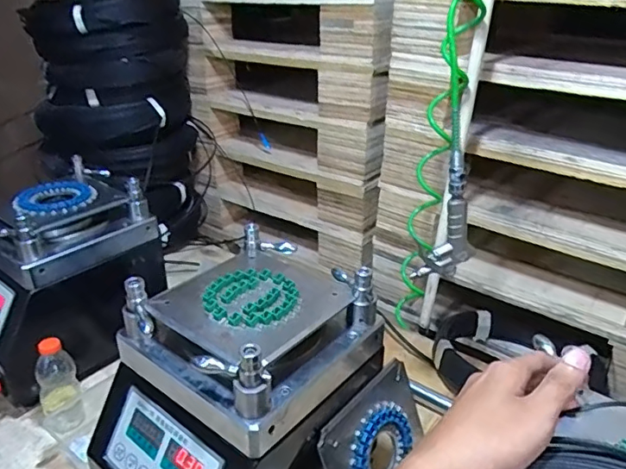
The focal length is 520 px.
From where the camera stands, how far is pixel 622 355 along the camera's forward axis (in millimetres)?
825

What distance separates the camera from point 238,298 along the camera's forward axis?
565 mm

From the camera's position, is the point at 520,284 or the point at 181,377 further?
the point at 520,284

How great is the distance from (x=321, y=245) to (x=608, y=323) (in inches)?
23.77

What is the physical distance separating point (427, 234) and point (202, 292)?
0.55 meters

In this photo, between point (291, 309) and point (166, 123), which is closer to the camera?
point (291, 309)

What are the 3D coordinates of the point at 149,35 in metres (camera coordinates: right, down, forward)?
(-0.329, -0.402, 1.040)

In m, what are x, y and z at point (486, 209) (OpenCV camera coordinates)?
(0.306, -0.045, 0.917)

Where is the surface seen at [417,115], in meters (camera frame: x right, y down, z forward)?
(0.186, -0.213, 0.925)

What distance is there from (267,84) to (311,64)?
285mm

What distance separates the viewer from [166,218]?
3.736 feet

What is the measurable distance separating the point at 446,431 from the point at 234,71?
3.674ft

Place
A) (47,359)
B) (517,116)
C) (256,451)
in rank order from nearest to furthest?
(256,451) < (47,359) < (517,116)

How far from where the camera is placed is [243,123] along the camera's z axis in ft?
4.47

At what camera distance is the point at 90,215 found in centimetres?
80.2

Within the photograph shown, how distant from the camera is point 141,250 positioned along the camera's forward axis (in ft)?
3.17

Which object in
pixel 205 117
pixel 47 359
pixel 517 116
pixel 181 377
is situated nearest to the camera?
pixel 181 377

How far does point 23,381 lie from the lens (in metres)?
0.78

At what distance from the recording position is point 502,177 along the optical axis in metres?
1.08

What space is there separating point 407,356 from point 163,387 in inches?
18.98

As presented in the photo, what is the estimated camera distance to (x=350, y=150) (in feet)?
3.43

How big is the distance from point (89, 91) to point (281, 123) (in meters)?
0.41
